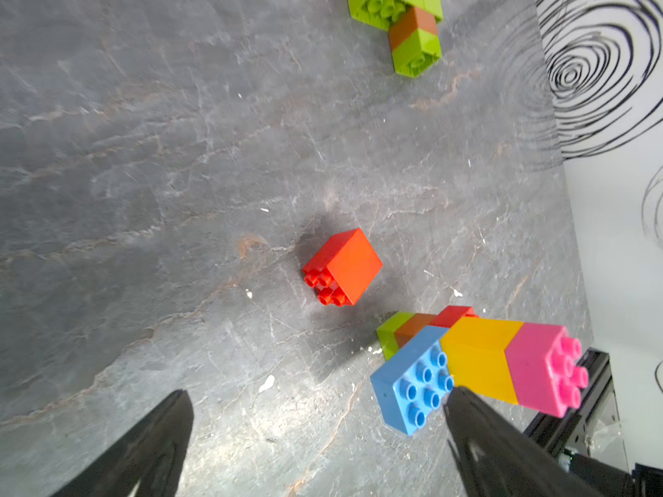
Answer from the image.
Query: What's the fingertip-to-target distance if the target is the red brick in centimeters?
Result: Roughly 9.2 cm
